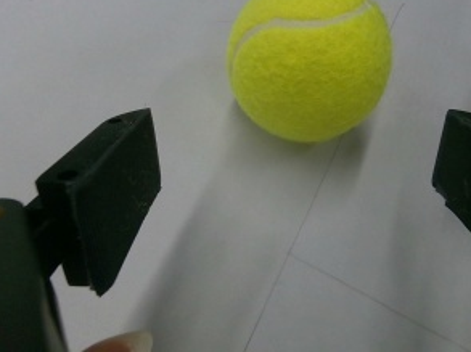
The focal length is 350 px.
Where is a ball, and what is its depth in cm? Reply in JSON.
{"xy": [312, 55], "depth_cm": 11.5}
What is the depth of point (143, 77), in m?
0.167
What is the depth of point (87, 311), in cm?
11.7
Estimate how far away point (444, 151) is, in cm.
9.6
